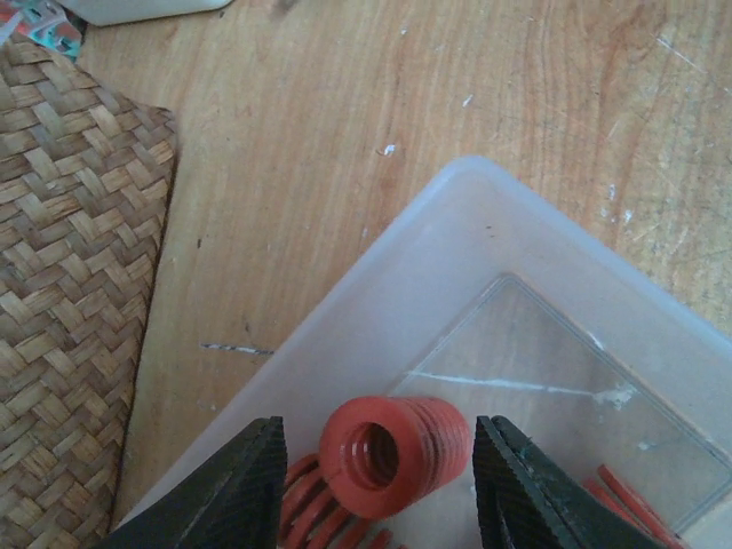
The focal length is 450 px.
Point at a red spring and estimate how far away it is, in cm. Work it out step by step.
Pixel: (418, 456)
Endpoints: (363, 396), (423, 497)
Span in the image = sqrt((423 - 363)^2 + (497 - 396)^2) = 117 px
Physical span: about 2.9 cm
Distance from the camera = focal length * physical span / span in the image = 450 * 2.9 / 117 = 11.2 cm
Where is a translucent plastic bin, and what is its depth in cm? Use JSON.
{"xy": [486, 305], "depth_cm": 16.1}
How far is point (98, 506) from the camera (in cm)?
19.9
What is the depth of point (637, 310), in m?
0.10
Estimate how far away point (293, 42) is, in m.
0.23
